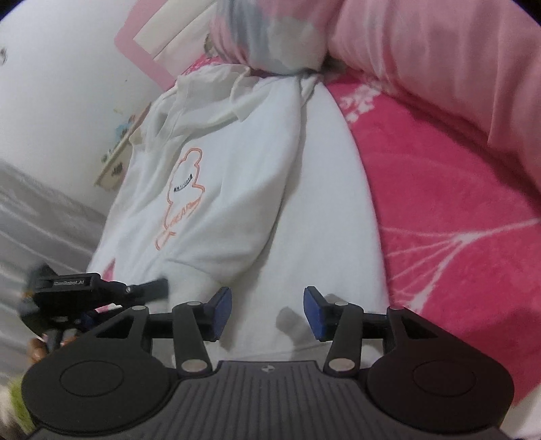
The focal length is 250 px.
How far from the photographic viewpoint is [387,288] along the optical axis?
14.7 centimetres

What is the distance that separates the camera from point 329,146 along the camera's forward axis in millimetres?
231

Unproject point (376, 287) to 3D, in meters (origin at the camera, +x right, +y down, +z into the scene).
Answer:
(0.068, 0.036, 0.149)

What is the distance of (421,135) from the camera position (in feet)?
0.546

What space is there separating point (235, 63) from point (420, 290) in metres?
0.525

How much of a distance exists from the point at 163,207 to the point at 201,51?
1110 mm

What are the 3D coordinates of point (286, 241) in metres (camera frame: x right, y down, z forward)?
(0.014, 0.009, 0.215)

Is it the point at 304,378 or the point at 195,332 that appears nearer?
the point at 304,378

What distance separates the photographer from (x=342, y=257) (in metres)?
0.175

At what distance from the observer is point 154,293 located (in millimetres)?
240

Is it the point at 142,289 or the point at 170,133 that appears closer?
the point at 142,289

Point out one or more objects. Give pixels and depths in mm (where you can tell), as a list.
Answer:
- white hoodie (216, 189)
- bed (449, 216): 134 mm

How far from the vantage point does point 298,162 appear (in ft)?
0.823

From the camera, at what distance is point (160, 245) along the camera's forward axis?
0.379 m

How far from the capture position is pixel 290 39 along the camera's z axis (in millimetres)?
260

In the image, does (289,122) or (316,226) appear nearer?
(316,226)

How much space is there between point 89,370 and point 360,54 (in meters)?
0.300

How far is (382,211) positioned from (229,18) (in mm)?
357
